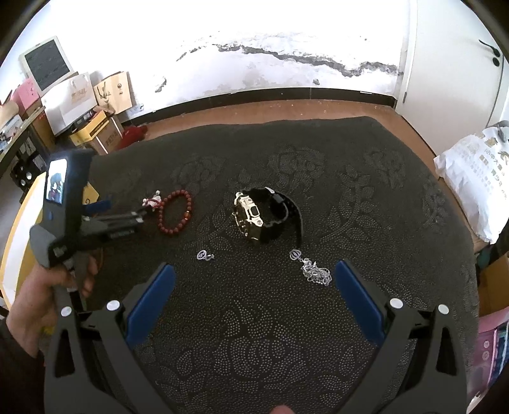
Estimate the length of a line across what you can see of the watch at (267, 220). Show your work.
Real span ≈ 6.2 cm
Endpoints: (265, 242), (271, 189)
Span in the image = √((271 - 265)² + (242 - 189)²) = 53 px
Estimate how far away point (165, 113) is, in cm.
138.2
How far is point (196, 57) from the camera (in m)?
1.037
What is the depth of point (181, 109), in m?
1.375
